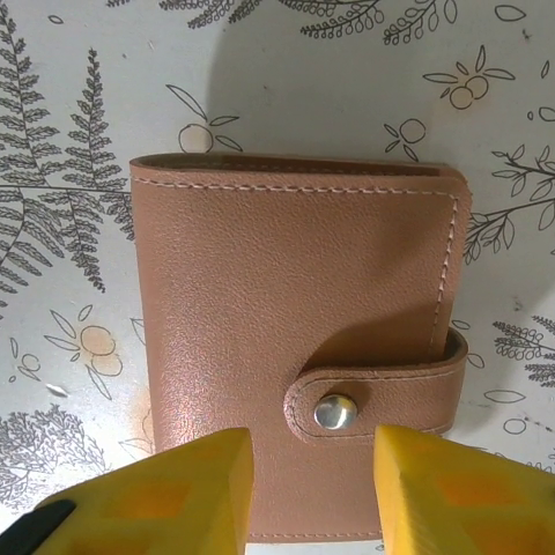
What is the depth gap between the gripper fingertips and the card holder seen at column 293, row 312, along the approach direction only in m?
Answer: 0.016 m
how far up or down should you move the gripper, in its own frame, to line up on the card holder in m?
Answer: Up 0.023 m
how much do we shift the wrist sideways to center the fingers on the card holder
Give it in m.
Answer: Left 0.004 m
